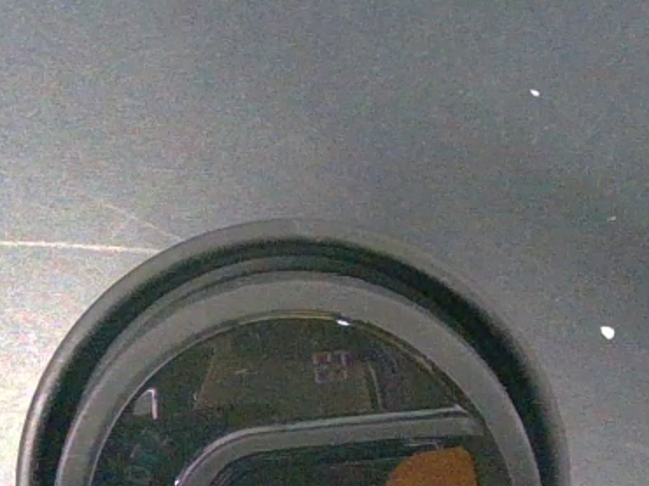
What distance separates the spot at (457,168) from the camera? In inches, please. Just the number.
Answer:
9
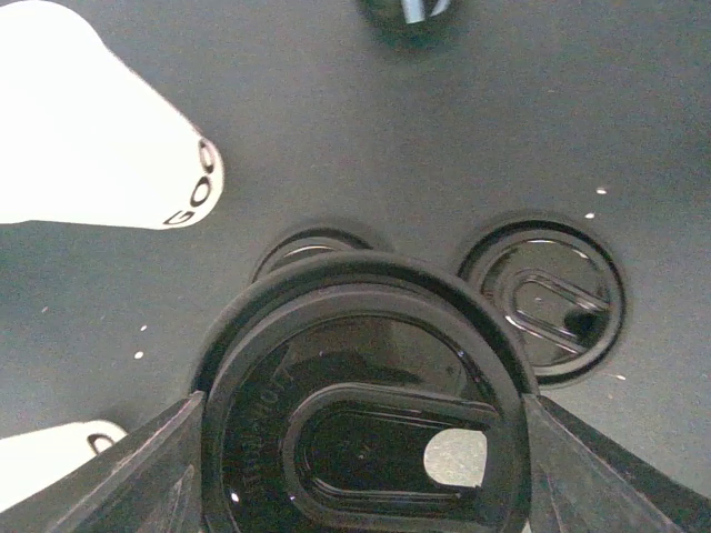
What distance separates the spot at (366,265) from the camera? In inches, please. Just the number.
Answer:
4
